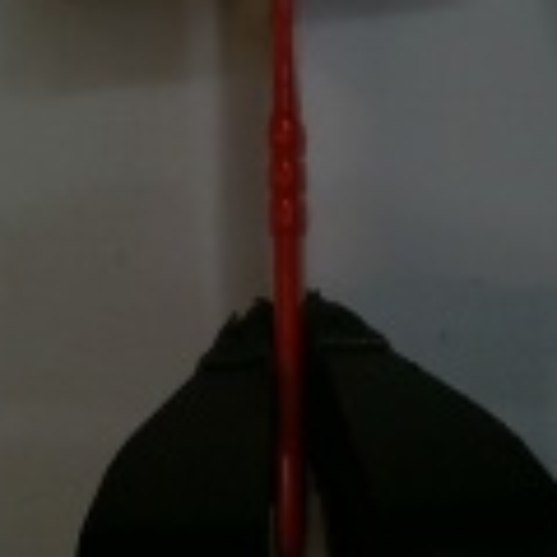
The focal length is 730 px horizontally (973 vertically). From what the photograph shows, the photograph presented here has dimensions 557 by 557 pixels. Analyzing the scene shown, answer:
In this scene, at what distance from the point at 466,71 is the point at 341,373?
71mm

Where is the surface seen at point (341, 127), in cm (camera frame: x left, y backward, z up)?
(-1.3, -15.3, 2.4)

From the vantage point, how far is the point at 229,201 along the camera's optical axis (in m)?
0.15

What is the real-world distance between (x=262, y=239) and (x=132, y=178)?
0.099ft

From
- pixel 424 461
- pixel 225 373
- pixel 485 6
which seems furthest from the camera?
pixel 485 6

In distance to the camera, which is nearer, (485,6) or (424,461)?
(424,461)

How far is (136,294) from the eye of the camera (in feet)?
0.52

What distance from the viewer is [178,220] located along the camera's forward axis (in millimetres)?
157

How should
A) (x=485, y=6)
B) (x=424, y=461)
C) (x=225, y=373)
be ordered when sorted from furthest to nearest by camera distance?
(x=485, y=6)
(x=225, y=373)
(x=424, y=461)

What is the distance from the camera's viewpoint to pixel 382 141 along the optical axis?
0.15 m

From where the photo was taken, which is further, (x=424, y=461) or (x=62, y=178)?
(x=62, y=178)

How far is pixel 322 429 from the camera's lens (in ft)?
0.35

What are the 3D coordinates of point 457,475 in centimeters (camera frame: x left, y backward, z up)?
(-1.9, -8.0, -1.6)

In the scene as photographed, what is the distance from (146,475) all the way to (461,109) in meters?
0.10

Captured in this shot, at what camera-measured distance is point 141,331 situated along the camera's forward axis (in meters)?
0.16

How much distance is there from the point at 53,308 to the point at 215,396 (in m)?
0.07

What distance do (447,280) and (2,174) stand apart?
0.10 m

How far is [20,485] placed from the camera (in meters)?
0.16

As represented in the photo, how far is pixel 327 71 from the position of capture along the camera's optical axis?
0.500ft

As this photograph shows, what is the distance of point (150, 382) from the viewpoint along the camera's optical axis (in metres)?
0.16

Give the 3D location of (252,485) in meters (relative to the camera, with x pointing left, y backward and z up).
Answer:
(0.003, -0.081, -0.017)

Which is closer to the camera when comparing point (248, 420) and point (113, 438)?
point (248, 420)

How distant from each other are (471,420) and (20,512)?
111mm
